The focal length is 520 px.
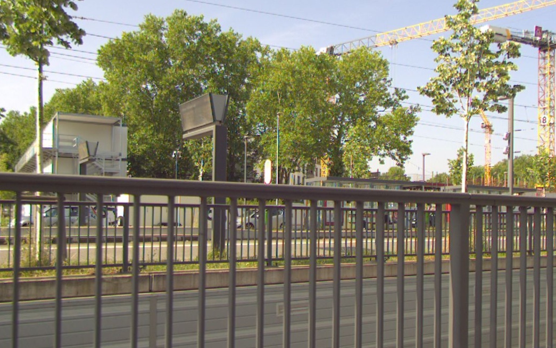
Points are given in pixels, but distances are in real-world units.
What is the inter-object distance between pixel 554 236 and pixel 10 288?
20.0ft

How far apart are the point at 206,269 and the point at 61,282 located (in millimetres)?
2143

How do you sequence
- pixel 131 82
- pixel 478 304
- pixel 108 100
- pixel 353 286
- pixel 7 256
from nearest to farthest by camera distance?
pixel 7 256 < pixel 353 286 < pixel 478 304 < pixel 131 82 < pixel 108 100

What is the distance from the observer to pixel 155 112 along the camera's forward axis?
57555 mm

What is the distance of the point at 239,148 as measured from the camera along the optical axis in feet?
198

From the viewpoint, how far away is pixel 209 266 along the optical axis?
820 centimetres

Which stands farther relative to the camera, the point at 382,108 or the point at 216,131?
the point at 382,108

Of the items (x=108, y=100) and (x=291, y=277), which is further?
(x=108, y=100)

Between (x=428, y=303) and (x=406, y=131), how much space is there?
43367mm

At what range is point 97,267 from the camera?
7.45 meters

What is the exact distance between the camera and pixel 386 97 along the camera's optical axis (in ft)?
184

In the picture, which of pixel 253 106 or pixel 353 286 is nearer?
pixel 353 286

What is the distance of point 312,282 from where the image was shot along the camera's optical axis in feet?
29.7

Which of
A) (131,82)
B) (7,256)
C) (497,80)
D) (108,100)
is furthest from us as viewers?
(108,100)

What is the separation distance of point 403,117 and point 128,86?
26.6 m

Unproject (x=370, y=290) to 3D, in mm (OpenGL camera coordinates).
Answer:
(1725, -2094, -9811)

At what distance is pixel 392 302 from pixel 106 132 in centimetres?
3788

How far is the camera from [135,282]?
24.1 ft

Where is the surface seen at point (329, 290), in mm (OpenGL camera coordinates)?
(900, -1977, -9244)

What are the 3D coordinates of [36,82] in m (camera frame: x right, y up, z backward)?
(-3.74, 1.36, -8.01)

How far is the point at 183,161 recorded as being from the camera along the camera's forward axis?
64.8 meters

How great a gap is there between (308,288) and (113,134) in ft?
125

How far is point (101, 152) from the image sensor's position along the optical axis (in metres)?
40.4
